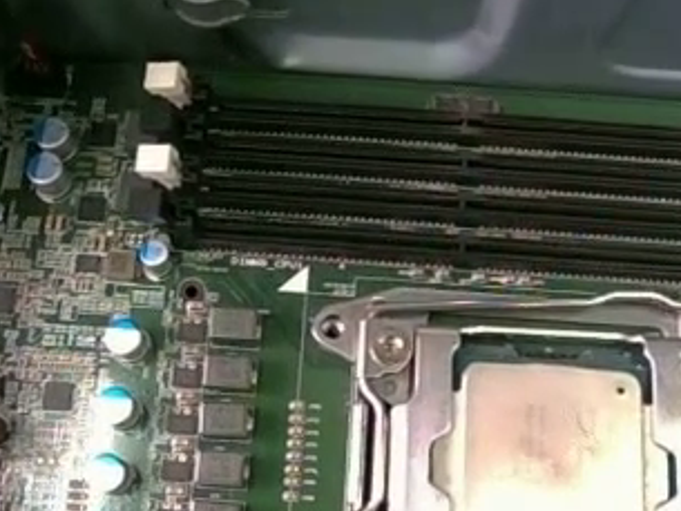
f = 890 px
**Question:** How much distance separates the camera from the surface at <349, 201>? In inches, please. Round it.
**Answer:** About 8 inches from the camera.

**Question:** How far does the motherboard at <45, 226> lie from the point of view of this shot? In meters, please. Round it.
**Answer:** 0.20 meters.

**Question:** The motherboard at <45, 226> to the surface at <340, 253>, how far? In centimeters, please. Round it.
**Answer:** Close to 7 centimeters.

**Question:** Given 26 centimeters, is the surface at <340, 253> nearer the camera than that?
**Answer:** yes

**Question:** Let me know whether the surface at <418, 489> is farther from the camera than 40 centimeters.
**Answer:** no

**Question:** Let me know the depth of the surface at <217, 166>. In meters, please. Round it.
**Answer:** Looks like 0.21 meters.

